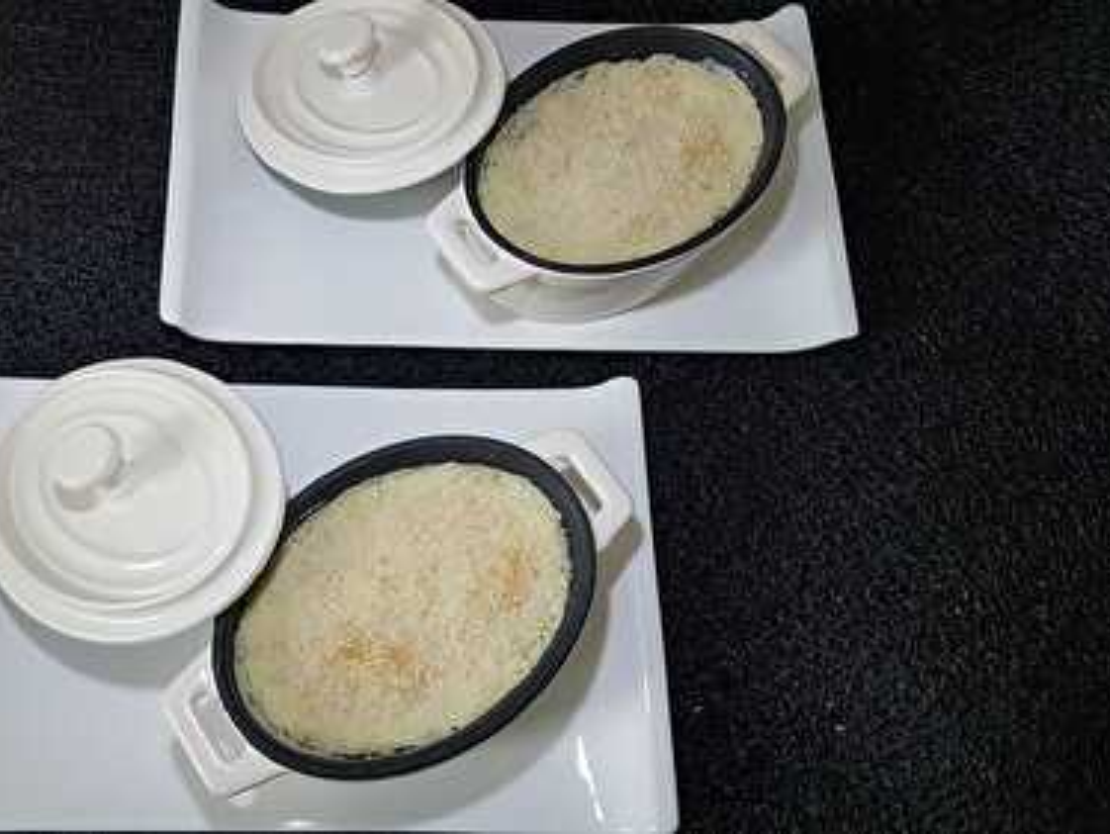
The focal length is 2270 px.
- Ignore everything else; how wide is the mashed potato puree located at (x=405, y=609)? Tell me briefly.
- The span of the mashed potato puree located at (x=405, y=609) from edge to edge is 7.9cm.
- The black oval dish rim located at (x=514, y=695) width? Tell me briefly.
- The physical width of the black oval dish rim located at (x=514, y=695) comes out to 9.4cm.
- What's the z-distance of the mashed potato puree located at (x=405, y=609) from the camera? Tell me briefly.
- The estimated depth of the mashed potato puree located at (x=405, y=609) from the camera is 69.8cm.
